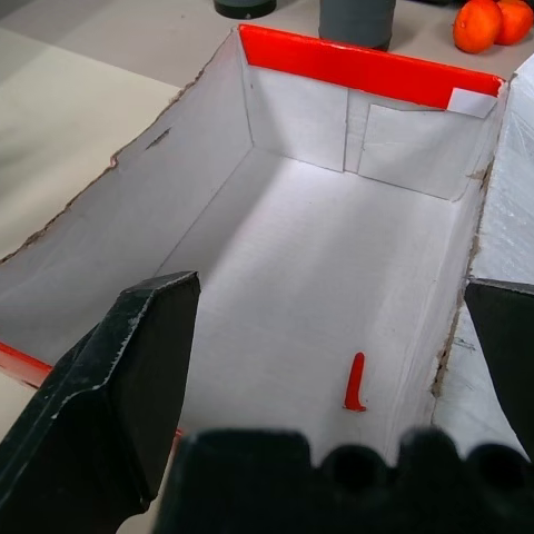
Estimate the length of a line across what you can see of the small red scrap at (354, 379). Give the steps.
Actual span ≈ 2.6 cm
Opposite edges: (354, 356), (354, 411)
Span in pixels = 411 − 356 = 55 px
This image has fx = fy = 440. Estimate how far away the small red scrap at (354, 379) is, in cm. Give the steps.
Distance = focal length × actual span / span in pixels = 440 × 2.6 / 55 = 20.8 cm
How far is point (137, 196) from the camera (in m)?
0.22
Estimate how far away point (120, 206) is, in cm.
21.4
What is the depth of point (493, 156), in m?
0.19
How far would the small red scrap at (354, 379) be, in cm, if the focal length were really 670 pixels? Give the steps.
Distance = focal length × actual span / span in pixels = 670 × 2.6 / 55 = 31.7 cm
